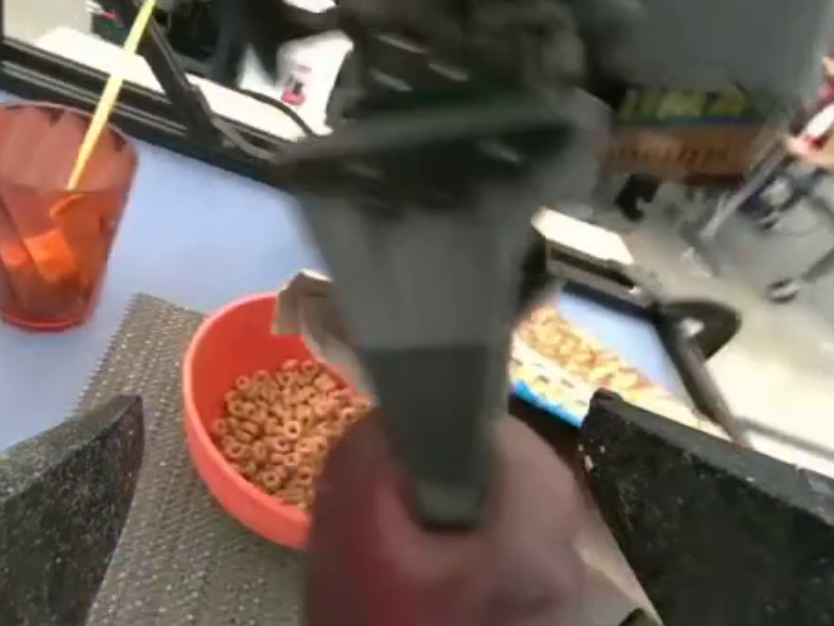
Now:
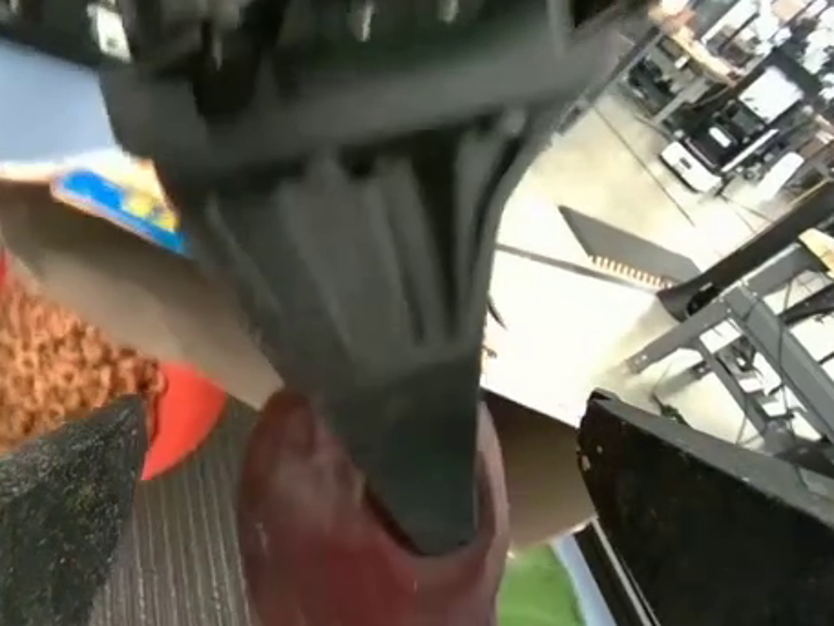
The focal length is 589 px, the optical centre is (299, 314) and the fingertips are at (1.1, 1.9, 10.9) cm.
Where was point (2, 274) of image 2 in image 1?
[297, 347]
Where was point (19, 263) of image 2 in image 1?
[310, 338]
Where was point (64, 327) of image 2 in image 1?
[324, 409]
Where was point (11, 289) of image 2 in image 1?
[288, 374]
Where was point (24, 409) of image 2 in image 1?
[283, 465]
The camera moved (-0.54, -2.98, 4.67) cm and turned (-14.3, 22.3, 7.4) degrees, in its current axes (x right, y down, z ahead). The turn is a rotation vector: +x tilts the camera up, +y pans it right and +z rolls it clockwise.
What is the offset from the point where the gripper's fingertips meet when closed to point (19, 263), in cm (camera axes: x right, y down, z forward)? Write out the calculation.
In image 1: (310, 338)
Lens distortion: small
Corrected for the turn = (310, 338) rotated by (14.3, -22.3, -7.4) degrees = (60, 198)
Shift in y = 198 − 263 = -65 px
Pixels from centre = 198 − 314 = -116 px
Depth = (focal length × move down − pixels from centre × move ahead) / shift = (589 × (-2.98) − (-116) × 4.67) / (-65) = (-1755.22 − (-541.72)) / (-65) = -1213.5 / (-65) = 18.7 cm
Right of the camera = (x − centre x) × depth / focal length = (19 − 299) × 18.7 / 589 = -8.9 cm
Down from the camera = (y − centre y) × depth / focal length = (263 − 314) × 18.7 / 589 = -1.6 cm
Offset = (right, down, depth) − fingertips = (-8.9, -1.6, 18.7) − (1.1, 1.9, 10.9) = (-10.0, -3.5, 7.8) cm
Between the fingers? no
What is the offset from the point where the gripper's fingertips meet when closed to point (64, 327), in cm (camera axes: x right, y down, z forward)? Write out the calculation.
In image 1: (324, 409)
Lens distortion: small
Corrected for the turn = (324, 409) rotated by (14.3, -22.3, -7.4) degrees = (90, 272)
Shift in y = 272 − 327 = -55 px
Pixels from centre = 272 − 314 = -42 px
Depth = (focal length × move down − pixels from centre × move ahead) / shift = (589 × (-2.98) − (-42) × 4.67) / (-55) = (-1755.22 − (-196.14)) / (-55) = -1559.08 / (-55) = 28.3 cm
Right of the camera = (x − centre x) × depth / focal length = (64 − 299) × 28.3 / 589 = -11.3 cm
Down from the camera = (y − centre y) × depth / focal length = (327 − 314) × 28.3 / 589 = 0.6 cm
Offset = (right, down, depth) − fingertips = (-11.3, 0.6, 28.3) − (1.1, 1.9, 10.9) = (-12.4, -1.3, 17.4) cm
Between the fingers? no
